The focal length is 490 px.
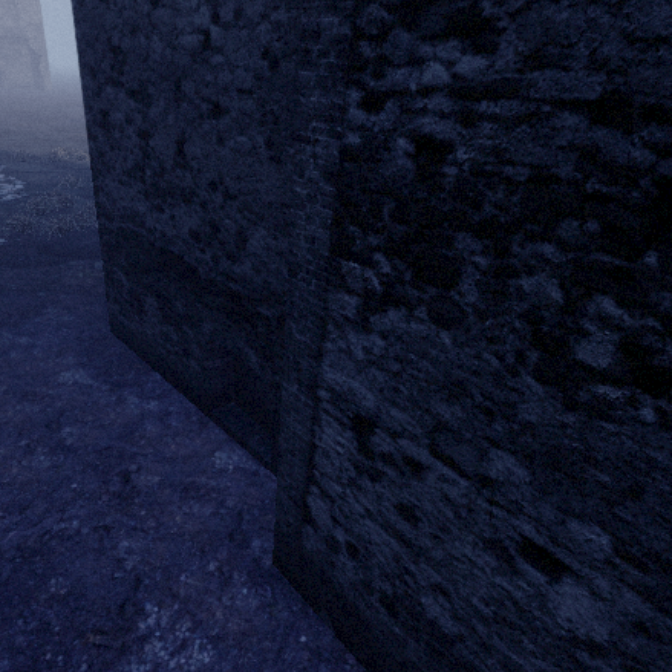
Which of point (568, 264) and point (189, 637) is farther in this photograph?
point (189, 637)

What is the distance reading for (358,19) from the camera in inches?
107

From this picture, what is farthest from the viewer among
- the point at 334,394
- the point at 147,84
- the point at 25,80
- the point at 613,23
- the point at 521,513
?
the point at 25,80

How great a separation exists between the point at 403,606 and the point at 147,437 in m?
4.44

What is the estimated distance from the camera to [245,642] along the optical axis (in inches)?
181

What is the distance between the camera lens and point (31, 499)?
18.9ft

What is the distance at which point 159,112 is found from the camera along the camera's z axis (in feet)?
19.3

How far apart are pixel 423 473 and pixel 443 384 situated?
2.31ft

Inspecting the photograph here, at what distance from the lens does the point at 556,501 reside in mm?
2642

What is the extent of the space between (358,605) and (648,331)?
134 inches

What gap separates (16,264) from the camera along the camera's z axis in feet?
39.2

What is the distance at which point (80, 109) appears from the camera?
50180 mm

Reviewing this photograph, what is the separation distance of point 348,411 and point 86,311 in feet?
27.3

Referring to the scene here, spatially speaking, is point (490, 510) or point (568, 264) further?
point (490, 510)

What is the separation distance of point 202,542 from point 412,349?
380 cm

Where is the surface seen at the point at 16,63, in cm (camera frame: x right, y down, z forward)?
(-4654, -3968, 6875)

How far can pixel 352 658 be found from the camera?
4.58m

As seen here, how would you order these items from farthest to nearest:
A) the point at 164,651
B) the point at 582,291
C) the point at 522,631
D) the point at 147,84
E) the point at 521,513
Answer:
the point at 147,84 → the point at 164,651 → the point at 522,631 → the point at 521,513 → the point at 582,291

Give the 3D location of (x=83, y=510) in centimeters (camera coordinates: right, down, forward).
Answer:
(-293, 202, 571)

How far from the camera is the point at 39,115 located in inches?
1644

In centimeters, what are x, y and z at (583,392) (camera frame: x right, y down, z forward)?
(118, 27, 237)

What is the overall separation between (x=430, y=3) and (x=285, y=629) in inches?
201

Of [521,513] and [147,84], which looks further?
[147,84]
